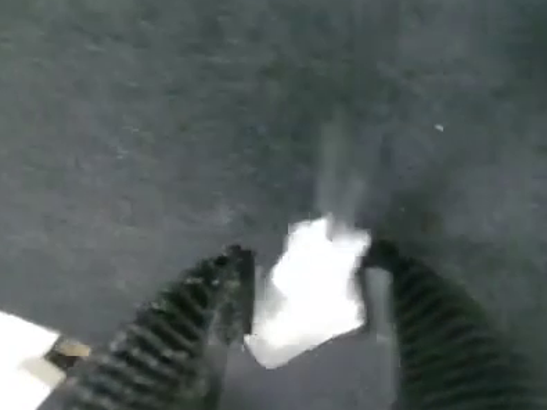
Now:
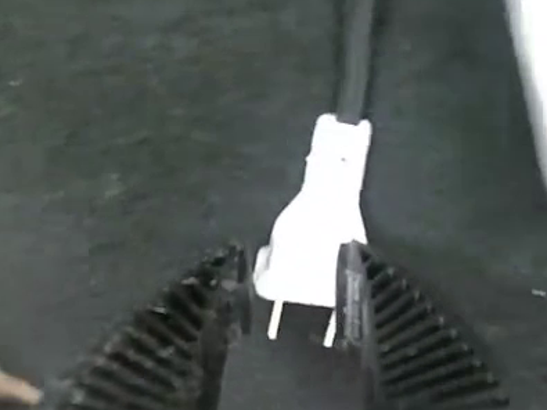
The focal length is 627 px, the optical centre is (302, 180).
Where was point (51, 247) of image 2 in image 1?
[143, 260]
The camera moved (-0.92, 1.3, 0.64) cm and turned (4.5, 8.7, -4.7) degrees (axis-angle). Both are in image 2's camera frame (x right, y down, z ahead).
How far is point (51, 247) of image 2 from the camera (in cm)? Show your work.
Match in image 1: (143, 260)
Lens distortion: small
Without the rotation = (143, 260) rotated by (-4.5, -8.7, 4.7) degrees = (25, 298)
Disparity in y = 298 − 247 = 51 px
Pixels from centre = 298 − 180 = 118 px
Depth = (focal length × move down − pixels from centre × move ahead) / disparity = (627 × 1.3 − 118 × 0.64) / 51 = (815.1 − 75.52) / 51 = 739.58 / 51 = 14.5 cm
